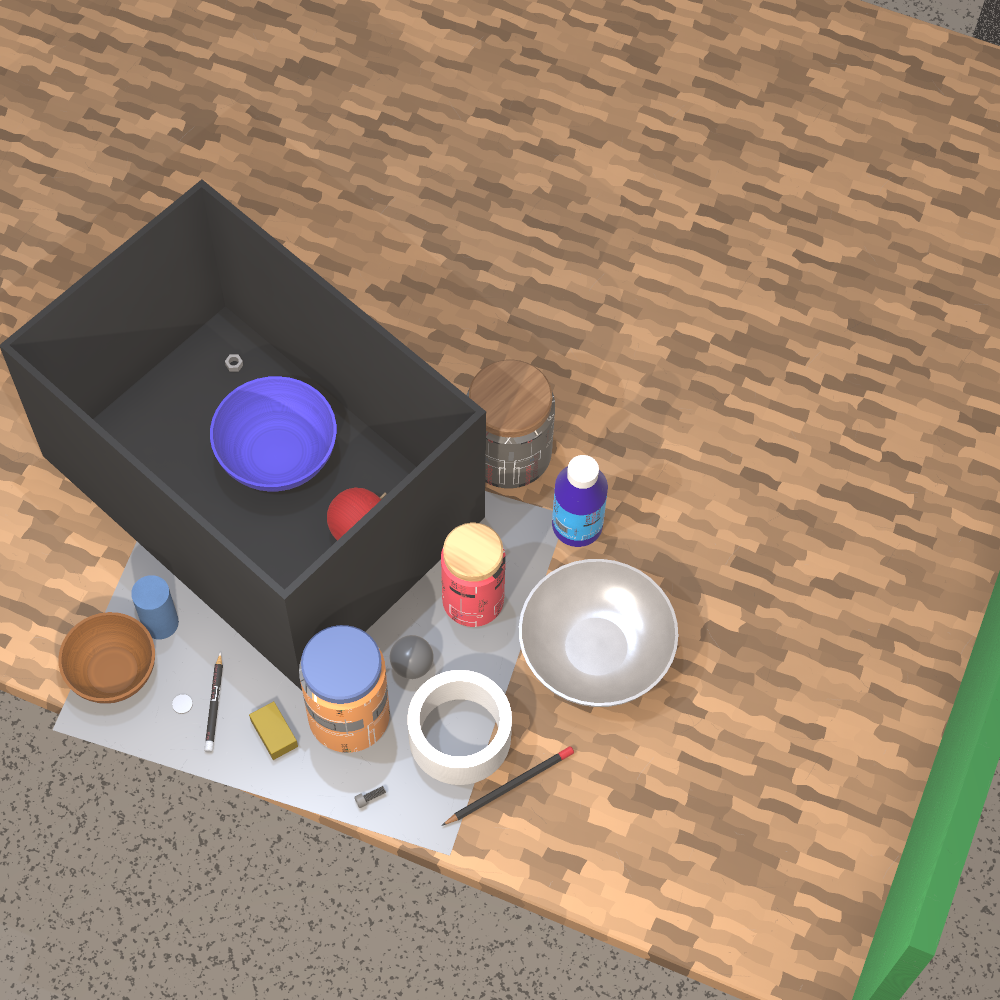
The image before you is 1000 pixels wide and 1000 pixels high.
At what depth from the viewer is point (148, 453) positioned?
2.112 m

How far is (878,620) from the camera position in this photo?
2.041 m

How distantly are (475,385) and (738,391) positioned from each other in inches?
12.16

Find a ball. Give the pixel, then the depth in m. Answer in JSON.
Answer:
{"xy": [411, 657], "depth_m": 1.972}

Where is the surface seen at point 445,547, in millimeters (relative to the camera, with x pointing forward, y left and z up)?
(1937, 51, -45)

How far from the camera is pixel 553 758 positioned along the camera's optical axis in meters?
1.963

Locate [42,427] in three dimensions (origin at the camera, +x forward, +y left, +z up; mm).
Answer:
(2022, 451, 71)

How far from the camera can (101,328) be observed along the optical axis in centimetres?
202.6

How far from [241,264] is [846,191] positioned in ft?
2.249

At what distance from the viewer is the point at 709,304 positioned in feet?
7.239

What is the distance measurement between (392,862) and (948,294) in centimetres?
117.0

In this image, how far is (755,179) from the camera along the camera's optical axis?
89.81 inches

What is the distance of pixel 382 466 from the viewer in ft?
6.918

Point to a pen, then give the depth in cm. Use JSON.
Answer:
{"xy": [213, 705], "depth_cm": 198.3}

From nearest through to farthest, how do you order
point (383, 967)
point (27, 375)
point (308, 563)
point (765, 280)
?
point (27, 375), point (308, 563), point (765, 280), point (383, 967)

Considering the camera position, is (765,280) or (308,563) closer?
(308,563)

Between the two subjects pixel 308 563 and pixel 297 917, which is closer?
pixel 308 563

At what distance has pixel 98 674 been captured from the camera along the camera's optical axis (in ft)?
6.562

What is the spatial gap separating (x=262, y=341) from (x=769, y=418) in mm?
541
